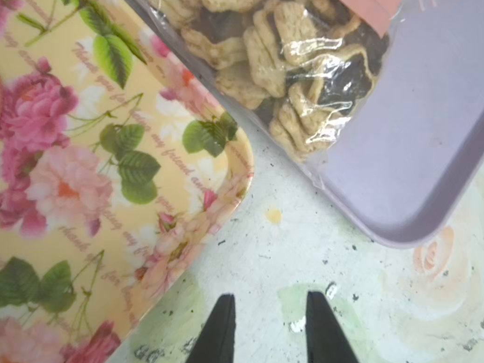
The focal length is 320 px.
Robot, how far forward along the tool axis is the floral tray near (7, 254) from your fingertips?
About 1.3 inches along the axis.
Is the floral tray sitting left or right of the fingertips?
Left, that's it.
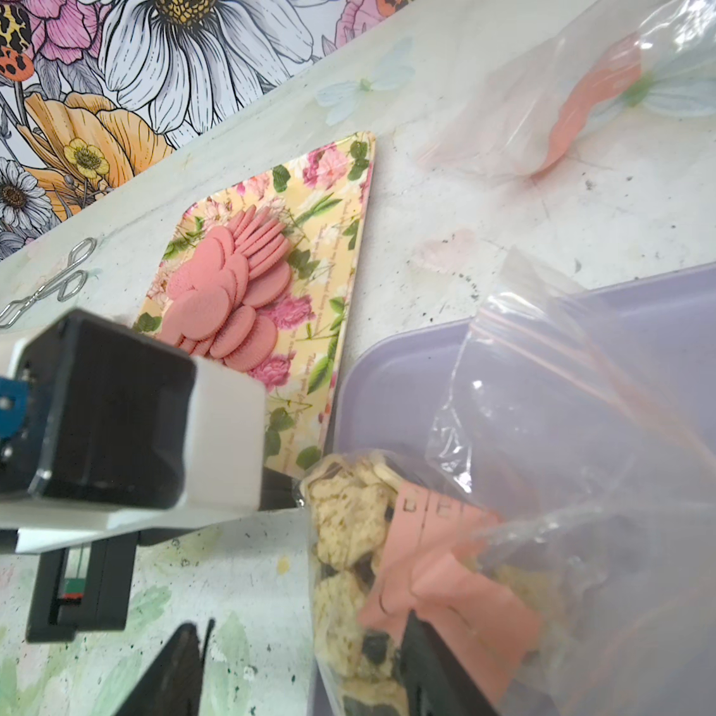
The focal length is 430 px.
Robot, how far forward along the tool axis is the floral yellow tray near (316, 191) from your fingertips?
About 13.1 inches along the axis.
